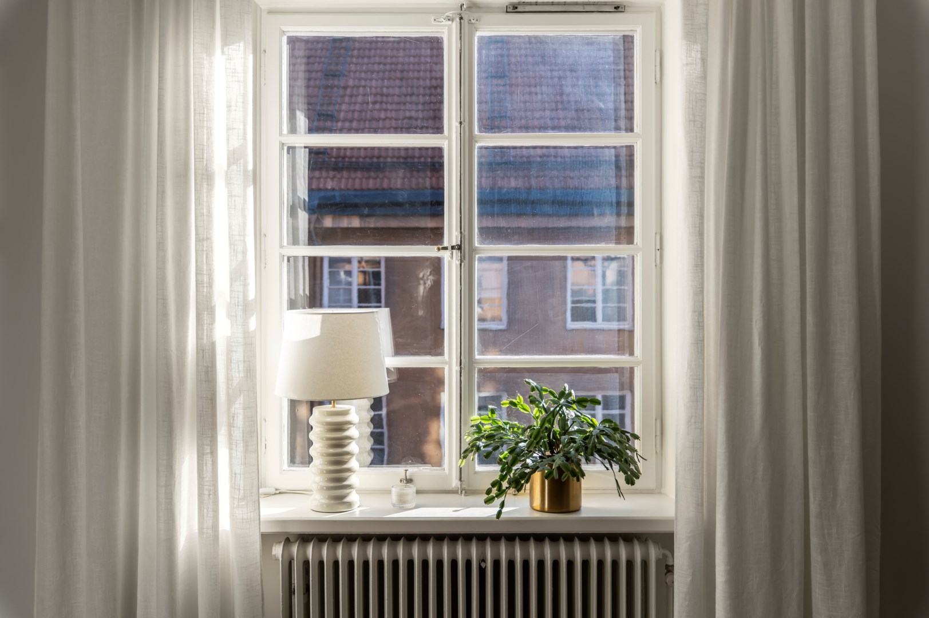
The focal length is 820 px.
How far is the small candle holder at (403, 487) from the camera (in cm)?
275.0
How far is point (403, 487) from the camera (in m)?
2.708
